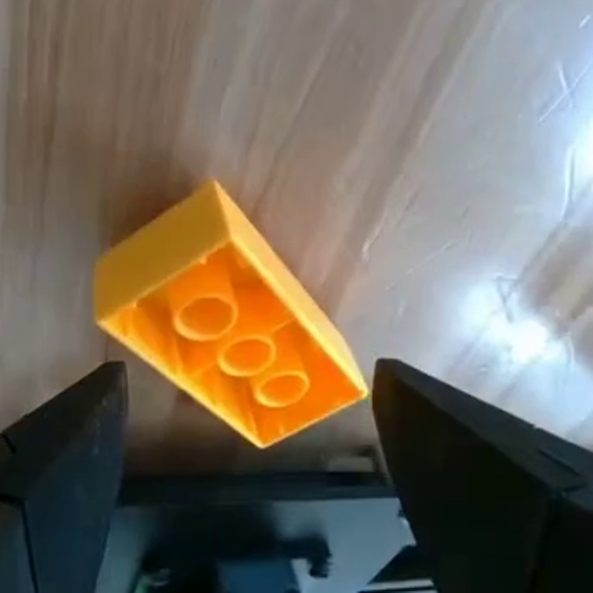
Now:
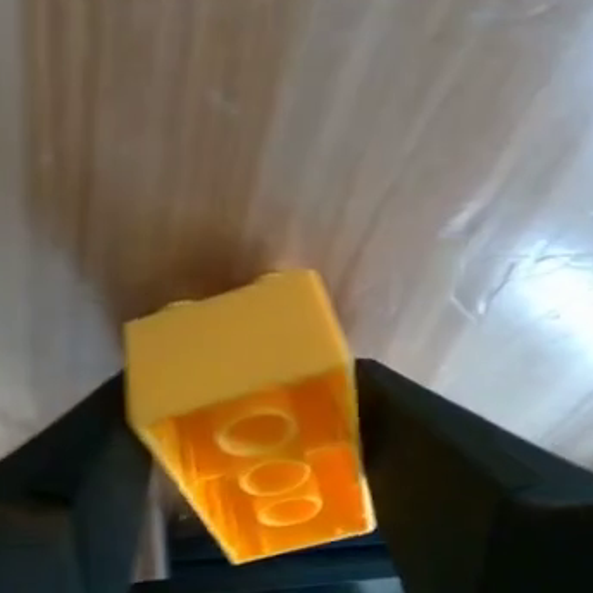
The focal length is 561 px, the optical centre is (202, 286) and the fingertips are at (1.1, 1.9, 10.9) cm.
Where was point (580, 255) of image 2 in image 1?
[438, 214]
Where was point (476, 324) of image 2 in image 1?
[364, 270]
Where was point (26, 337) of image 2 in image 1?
out of view
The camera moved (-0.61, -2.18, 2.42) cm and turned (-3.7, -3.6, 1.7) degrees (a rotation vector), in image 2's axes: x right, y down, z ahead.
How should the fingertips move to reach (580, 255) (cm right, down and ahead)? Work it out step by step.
Same point in image 1: (438, 214)
Lens distortion: small
With the camera's turn undone = (438, 214) rotated by (3.7, 3.6, -1.7) degrees = (481, 166)
Shift in x = 481 - 580 = -99 px
Pixels from centre = 481 - 202 = 279 px
Depth = (focal length * move right - pixels from centre * move ahead) / shift = (561 * (-0.61) - 279 * 2.42) / (-99) = (-342.21 - 675.18) / (-99) = -1017.39 / (-99) = 10.3 cm
Right of the camera = (x - centre x) * depth / focal length = (580 - 202) * 10.3 / 561 = 6.9 cm
Down from the camera = (y - centre y) * depth / focal length = (255 - 286) * 10.3 / 561 = -0.6 cm
From the fingertips = (right, down, depth) - fingertips = (6.9, -0.6, 10.3) - (1.1, 1.9, 10.9) = (5.8, -2.5, -0.6) cm
Between the fingers? no
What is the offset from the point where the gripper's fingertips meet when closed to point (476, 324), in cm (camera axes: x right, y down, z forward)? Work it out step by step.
Same point in image 1: (364, 270)
Lens distortion: small
With the camera's turn undone = (364, 270) rotated by (3.7, 3.6, -1.7) degrees = (403, 227)
Shift in y = 227 - 324 = -97 px
Pixels from centre = 227 - 286 = -59 px
Depth = (focal length * move down - pixels from centre * move ahead) / shift = (561 * (-2.18) - (-59) * 2.42) / (-97) = (-1222.98 - (-142.78)) / (-97) = -1080.2 / (-97) = 11.1 cm
Right of the camera = (x - centre x) * depth / focal length = (476 - 202) * 11.1 / 561 = 5.4 cm
Down from the camera = (y - centre y) * depth / focal length = (324 - 286) * 11.1 / 561 = 0.8 cm
From the fingertips = (right, down, depth) - fingertips = (5.4, 0.8, 11.1) - (1.1, 1.9, 10.9) = (4.3, -1.1, 0.2) cm
Between the fingers? maybe
